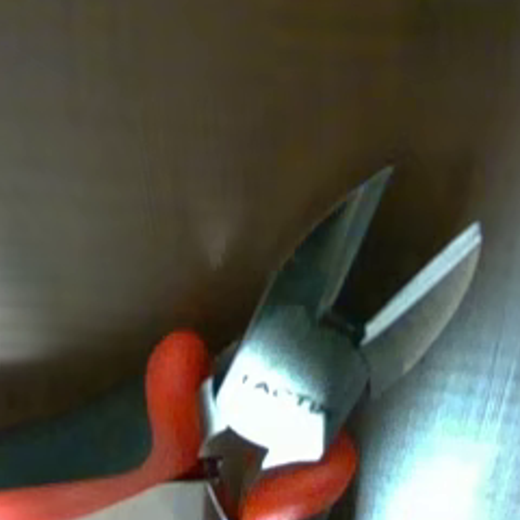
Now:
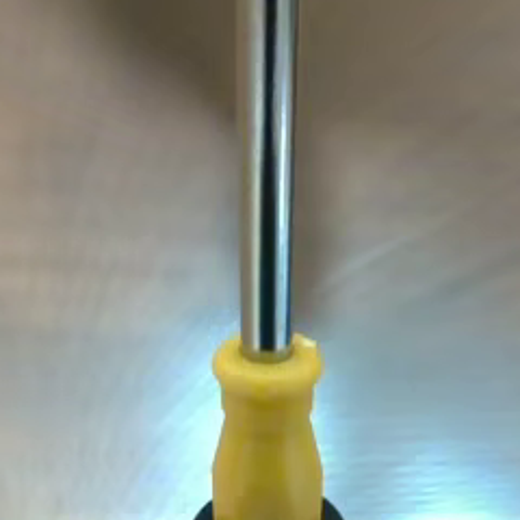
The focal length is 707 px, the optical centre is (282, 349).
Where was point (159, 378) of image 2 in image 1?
out of view
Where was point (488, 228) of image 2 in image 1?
out of view
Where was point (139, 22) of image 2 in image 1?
out of view
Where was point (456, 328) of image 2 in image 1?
out of view
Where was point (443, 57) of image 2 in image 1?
out of view
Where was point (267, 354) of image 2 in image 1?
moved
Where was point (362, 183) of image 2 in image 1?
out of view
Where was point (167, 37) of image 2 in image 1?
out of view
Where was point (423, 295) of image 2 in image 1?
out of view
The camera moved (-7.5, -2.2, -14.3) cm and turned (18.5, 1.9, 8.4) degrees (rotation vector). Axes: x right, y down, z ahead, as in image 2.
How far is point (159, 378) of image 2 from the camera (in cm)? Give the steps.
Same point in image 1: out of view, so can't triangulate
Depth by eye ≈ 20.0 cm
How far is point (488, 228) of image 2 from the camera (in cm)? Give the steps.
Same point in image 1: out of view, so can't triangulate
Depth by eye ≈ 18.6 cm
